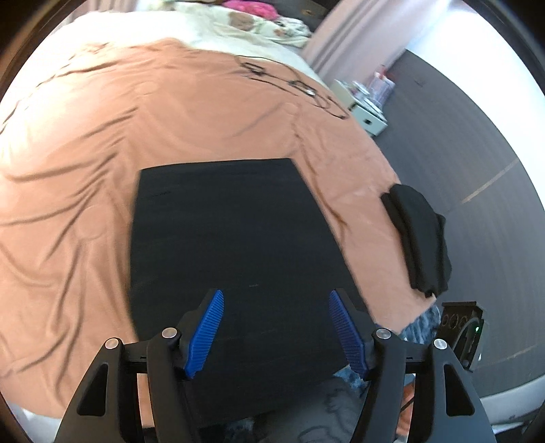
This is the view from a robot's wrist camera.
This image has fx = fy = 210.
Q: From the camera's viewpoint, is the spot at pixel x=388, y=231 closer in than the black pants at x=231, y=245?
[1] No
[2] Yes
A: [1] No
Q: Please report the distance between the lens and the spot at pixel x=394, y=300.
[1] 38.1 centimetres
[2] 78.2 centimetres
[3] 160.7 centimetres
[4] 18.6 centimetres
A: [1] 38.1 centimetres
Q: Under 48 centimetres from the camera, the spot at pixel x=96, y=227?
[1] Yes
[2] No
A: [1] Yes
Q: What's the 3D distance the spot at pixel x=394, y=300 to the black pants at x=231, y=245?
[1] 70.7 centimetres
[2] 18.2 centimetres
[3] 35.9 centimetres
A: [3] 35.9 centimetres
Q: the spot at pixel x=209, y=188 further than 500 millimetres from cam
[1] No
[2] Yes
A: [1] No
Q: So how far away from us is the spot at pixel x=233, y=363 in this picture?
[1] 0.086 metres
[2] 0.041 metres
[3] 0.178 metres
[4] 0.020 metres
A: [3] 0.178 metres
